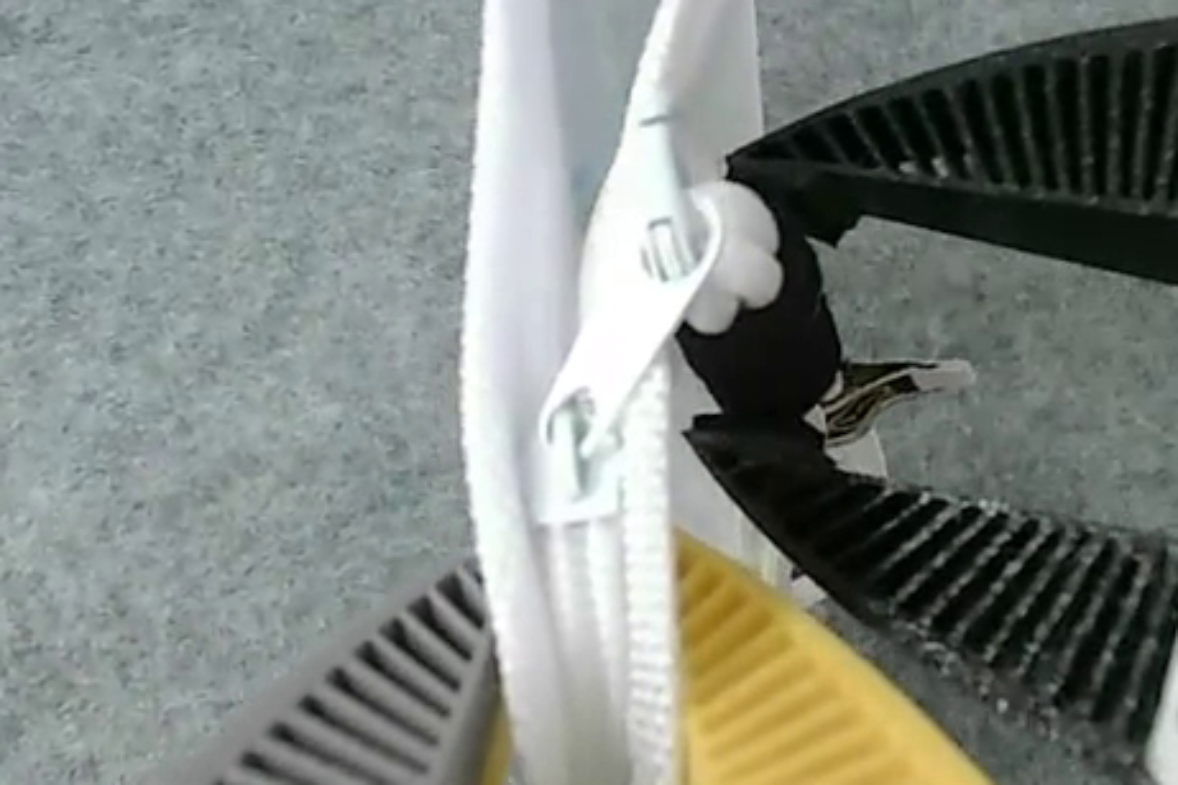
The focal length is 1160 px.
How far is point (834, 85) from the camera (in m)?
0.398
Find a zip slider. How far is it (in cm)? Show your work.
Location: (655, 285)
Endpoints: (573, 520), (679, 170)
Apparent size = sqrt((679 - 573)^2 + (520 - 170)^2) = 366 px
Actual size ≈ 3.3 cm
Distance = focal length * actual size / apparent size = 1160 * 3.3 / 366 = 10.5 cm
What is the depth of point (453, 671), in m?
0.097
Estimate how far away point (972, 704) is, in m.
0.319
